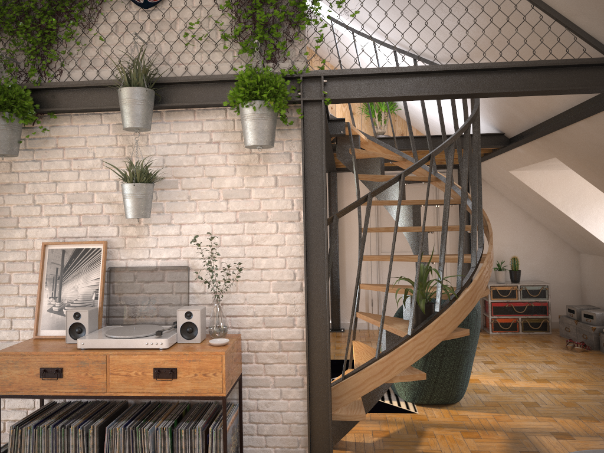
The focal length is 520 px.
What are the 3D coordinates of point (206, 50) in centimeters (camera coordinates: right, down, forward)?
(-60, -96, 325)

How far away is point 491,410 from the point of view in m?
4.41

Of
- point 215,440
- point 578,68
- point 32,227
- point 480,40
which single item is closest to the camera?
point 215,440

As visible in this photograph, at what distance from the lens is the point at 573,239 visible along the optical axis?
715 centimetres

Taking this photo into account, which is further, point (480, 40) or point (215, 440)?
point (480, 40)

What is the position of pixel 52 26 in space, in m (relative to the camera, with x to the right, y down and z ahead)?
(-1.55, -1.10, 3.25)

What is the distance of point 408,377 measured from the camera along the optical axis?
327cm

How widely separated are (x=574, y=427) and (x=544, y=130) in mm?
2366

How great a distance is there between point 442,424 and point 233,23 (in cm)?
337

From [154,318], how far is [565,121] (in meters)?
3.30

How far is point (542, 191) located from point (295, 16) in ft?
14.9

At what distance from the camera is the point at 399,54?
5.50 metres

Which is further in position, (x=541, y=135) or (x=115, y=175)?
(x=541, y=135)

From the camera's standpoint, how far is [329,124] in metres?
4.48

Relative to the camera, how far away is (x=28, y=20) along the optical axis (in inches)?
128

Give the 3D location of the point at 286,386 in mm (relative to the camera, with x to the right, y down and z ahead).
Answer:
(-94, 1095, 3150)

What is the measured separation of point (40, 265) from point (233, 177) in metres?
1.31

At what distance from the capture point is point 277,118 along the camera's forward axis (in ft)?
10.5

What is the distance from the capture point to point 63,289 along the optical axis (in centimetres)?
319

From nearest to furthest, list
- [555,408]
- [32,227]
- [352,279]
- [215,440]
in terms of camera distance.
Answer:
1. [215,440]
2. [32,227]
3. [555,408]
4. [352,279]

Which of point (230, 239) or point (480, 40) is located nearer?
point (230, 239)

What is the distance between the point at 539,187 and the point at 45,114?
5.52 metres

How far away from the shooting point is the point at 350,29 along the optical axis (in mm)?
5463
